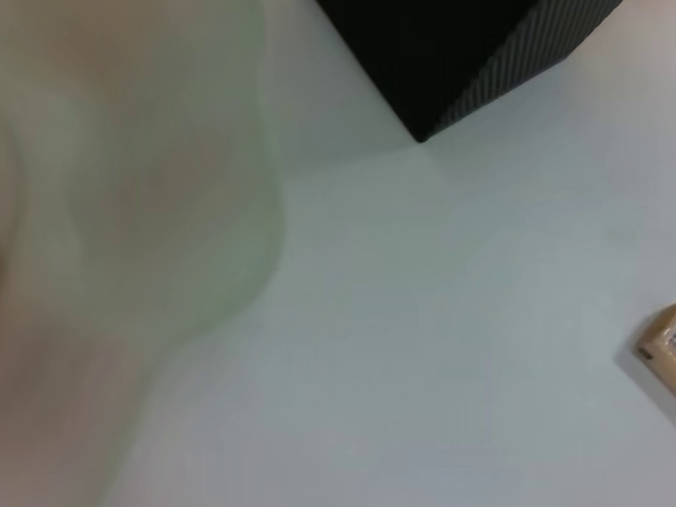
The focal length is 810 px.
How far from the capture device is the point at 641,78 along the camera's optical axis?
0.986ft

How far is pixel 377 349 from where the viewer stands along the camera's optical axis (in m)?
0.244

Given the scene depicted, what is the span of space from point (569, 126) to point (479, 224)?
0.175 ft

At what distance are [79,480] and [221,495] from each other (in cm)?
3.7

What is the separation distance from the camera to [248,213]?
0.247 meters

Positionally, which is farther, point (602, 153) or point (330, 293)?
point (602, 153)

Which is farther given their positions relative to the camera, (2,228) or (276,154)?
(276,154)

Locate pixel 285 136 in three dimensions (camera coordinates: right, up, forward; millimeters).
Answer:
(-17, 37, 258)

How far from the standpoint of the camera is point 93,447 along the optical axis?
8.52 inches

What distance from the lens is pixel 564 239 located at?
0.891 feet

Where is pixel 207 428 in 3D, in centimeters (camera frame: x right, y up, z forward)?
(-3.6, -4.8, 22.5)

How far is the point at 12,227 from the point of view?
228 millimetres

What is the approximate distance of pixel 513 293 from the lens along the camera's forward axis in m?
0.261

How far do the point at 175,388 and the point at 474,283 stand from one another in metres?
0.098

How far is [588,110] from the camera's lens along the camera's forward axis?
290 mm

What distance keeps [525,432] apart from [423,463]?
0.034 metres

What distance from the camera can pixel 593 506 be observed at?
0.803 feet

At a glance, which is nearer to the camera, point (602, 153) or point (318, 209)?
point (318, 209)

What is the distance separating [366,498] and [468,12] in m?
0.135

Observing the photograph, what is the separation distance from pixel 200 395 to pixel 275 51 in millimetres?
114

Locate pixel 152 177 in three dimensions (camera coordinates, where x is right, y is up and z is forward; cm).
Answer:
(-5.4, 2.2, 24.0)
